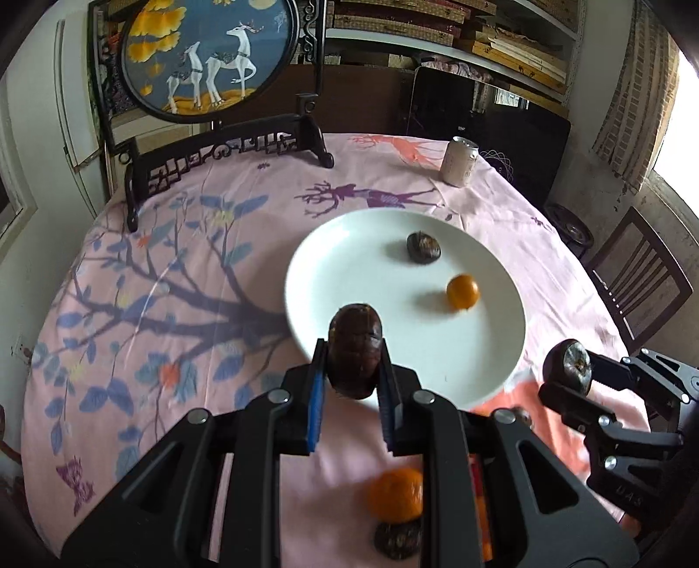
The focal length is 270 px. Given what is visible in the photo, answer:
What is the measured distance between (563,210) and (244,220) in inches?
62.68

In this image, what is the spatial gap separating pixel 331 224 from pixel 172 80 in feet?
1.159

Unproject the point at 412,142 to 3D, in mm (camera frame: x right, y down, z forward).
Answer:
(160, -341, 607)

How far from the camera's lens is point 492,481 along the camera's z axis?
50 mm

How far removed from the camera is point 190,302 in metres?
0.257

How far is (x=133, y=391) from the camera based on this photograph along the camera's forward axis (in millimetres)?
180

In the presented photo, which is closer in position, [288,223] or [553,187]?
[288,223]

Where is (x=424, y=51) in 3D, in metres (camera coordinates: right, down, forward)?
(0.353, -1.056, 0.888)

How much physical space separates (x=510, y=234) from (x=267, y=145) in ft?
1.521

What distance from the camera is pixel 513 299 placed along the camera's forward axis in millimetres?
263

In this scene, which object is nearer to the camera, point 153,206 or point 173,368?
point 173,368

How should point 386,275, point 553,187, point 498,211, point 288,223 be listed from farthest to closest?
point 553,187 > point 498,211 > point 288,223 > point 386,275

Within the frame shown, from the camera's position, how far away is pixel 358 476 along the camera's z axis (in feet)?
0.551

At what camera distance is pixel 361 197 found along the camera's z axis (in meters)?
0.403

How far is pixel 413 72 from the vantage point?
0.877m

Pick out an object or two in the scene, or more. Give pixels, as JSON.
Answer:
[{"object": "dark brown water chestnut", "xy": [354, 349]}]

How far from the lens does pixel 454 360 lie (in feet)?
0.778

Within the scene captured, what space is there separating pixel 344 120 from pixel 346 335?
1.143 metres
